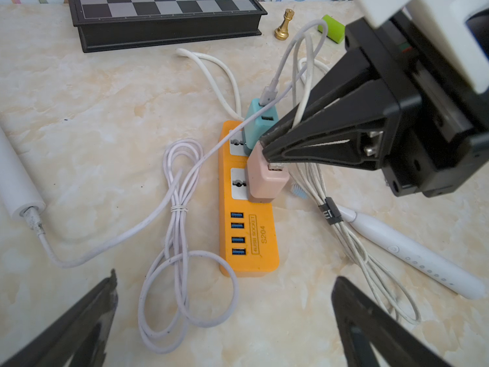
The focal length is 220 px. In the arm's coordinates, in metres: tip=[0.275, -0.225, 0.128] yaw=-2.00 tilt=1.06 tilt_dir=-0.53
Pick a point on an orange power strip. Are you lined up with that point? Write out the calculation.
Orange power strip: pixel (249, 242)
Spot straight below the gripper: (201, 305)
Error right in the image ≈ 0.036 m
Error up in the image ≈ 0.043 m
Image right, in the arm's axes = (cos(yaw), sin(yaw)) = (cos(-2.00), sin(-2.00)) = (-0.416, -0.909)
Image up, in the arm's axes = (-sin(yaw), cos(yaw)) = (0.909, -0.416)
Move = error right * image right + error up * image up = 0.036 * (-0.416, -0.909) + 0.043 * (0.909, -0.416) = (0.024, -0.051) m
Target = tip + move = (0.275, -0.225) + (0.024, -0.051) = (0.299, -0.276) m
Length of the move = sqrt(0.024^2 + (-0.051)^2) = 0.056 m
Lined up (within 0.02 m)? 0.056 >= 0.02, so no
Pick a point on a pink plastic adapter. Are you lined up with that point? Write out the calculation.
Pink plastic adapter: pixel (265, 178)
Spot straight below the gripper: (201, 305)
Error right in the image ≈ 0.041 m
Error up in the image ≈ 0.081 m
Image right, in the arm's axes = (cos(yaw), sin(yaw)) = (cos(-2.00), sin(-2.00)) = (-0.416, -0.909)
Image up, in the arm's axes = (-sin(yaw), cos(yaw)) = (0.909, -0.416)
Move = error right * image right + error up * image up = 0.041 * (-0.416, -0.909) + 0.081 * (0.909, -0.416) = (0.057, -0.071) m
Target = tip + move = (0.275, -0.225) + (0.057, -0.071) = (0.332, -0.296) m
Length of the move = sqrt(0.057^2 + (-0.071)^2) = 0.091 m
Lined up (within 0.02 m)? 0.091 >= 0.02, so no
